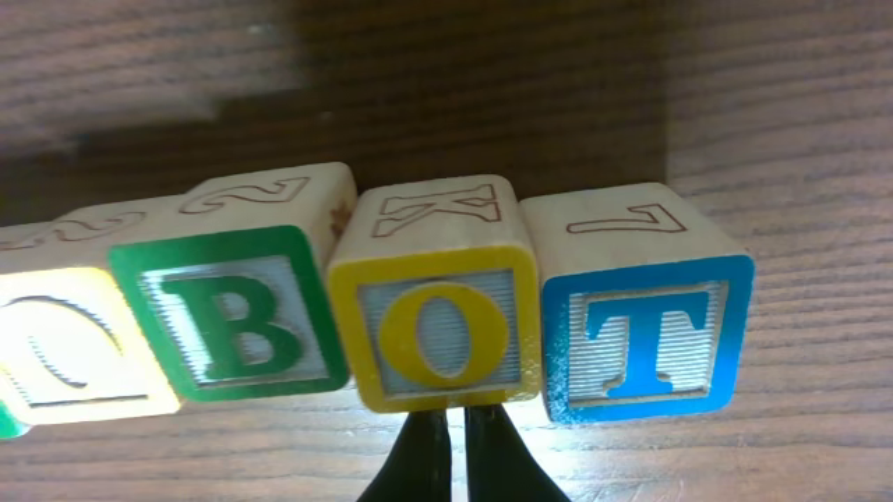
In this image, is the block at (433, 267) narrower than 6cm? yes
